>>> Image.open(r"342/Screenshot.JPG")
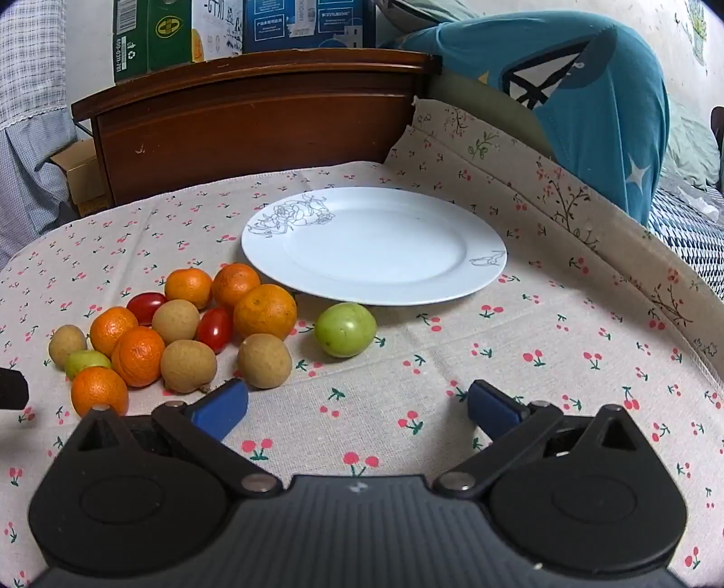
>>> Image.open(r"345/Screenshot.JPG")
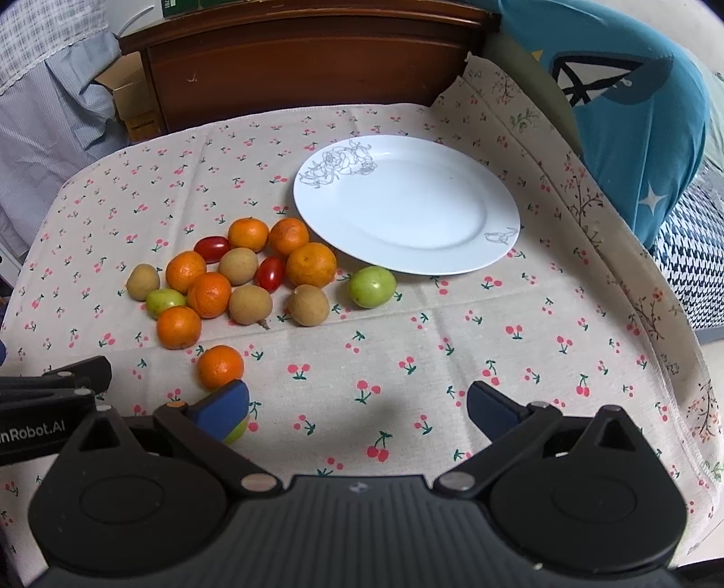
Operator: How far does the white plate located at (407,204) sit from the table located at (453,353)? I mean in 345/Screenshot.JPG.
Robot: About 14 centimetres.
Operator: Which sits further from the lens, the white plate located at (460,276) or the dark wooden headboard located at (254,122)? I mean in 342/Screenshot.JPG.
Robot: The dark wooden headboard.
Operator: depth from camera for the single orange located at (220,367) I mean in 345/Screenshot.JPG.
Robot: About 18 centimetres.
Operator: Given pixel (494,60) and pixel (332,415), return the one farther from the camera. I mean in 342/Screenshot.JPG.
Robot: Pixel (494,60).
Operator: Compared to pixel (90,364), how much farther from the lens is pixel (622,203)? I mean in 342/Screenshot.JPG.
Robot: About 4 centimetres.
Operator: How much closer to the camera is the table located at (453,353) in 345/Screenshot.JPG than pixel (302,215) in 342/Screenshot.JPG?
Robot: 8 centimetres.
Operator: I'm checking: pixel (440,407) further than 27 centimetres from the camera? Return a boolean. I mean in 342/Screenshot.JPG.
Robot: False
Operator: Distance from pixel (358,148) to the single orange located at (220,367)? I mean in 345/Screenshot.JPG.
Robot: About 26 centimetres.
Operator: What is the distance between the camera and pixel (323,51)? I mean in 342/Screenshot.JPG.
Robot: About 32 centimetres.
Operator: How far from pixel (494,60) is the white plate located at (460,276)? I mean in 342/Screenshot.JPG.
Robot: About 24 centimetres.
